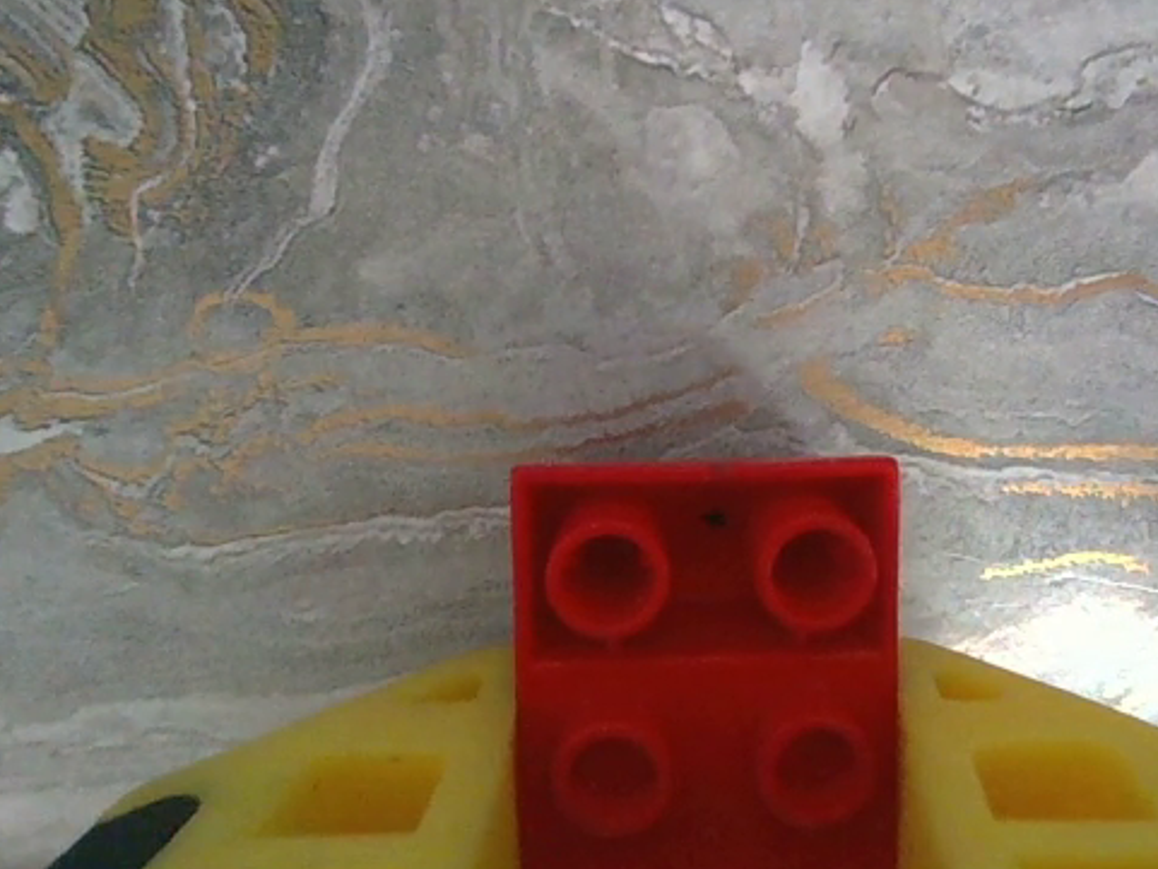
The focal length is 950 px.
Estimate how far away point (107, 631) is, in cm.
9.1
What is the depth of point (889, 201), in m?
0.095
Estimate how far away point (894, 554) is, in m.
0.077
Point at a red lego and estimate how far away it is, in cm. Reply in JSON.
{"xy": [711, 728], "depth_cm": 7.5}
